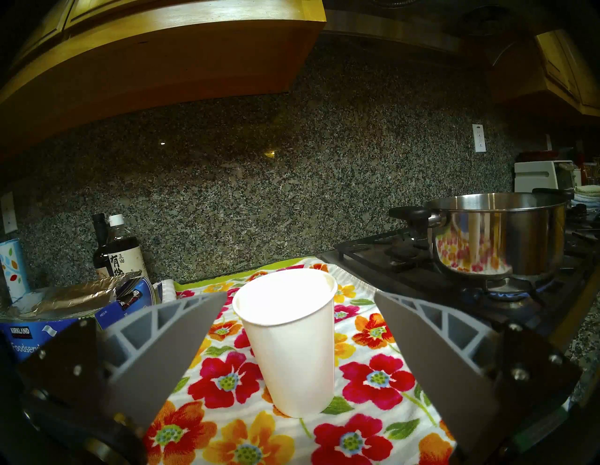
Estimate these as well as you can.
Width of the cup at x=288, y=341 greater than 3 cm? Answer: Yes.
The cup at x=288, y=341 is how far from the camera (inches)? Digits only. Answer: 5.8
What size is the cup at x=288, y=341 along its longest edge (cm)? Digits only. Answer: 12.4
